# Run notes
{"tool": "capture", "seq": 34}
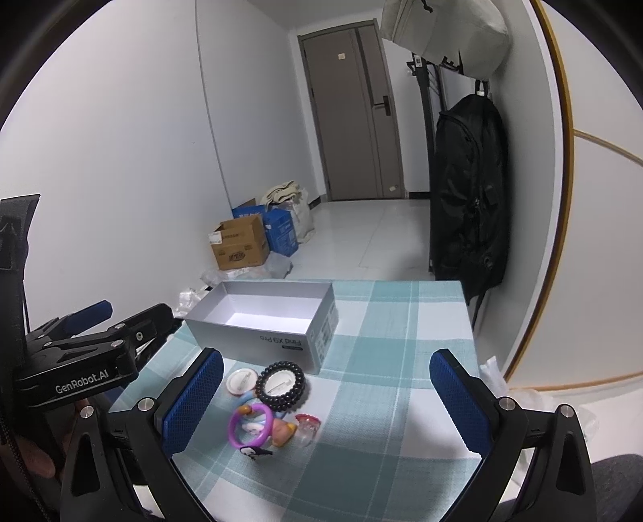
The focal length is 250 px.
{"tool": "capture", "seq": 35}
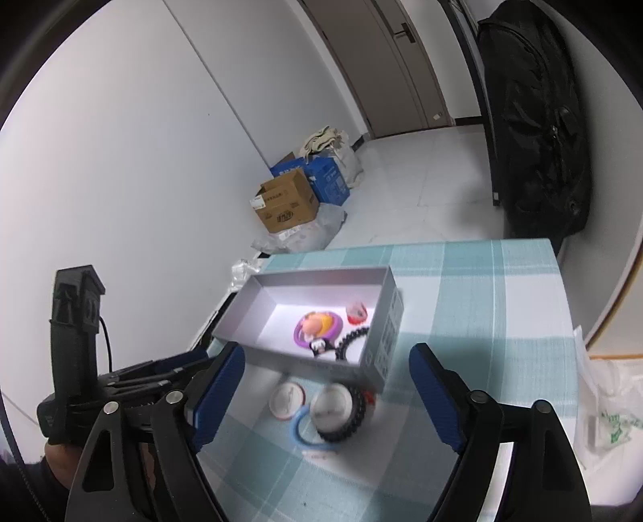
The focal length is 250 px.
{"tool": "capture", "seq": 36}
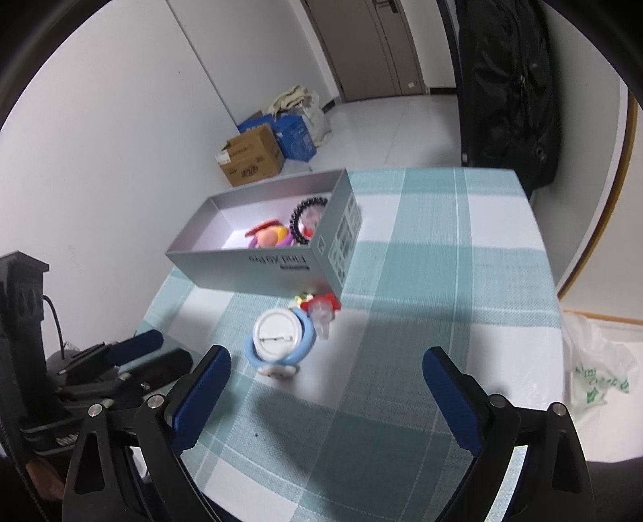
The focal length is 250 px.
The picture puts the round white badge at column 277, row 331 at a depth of 186 millimetres.
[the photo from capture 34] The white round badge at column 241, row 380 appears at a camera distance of 263 millimetres.
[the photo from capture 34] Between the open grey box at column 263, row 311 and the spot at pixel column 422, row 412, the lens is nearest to the spot at pixel column 422, row 412.
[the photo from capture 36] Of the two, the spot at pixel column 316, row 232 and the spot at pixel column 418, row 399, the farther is the spot at pixel column 316, row 232.
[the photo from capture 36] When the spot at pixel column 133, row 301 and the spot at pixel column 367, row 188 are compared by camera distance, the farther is the spot at pixel column 133, row 301.
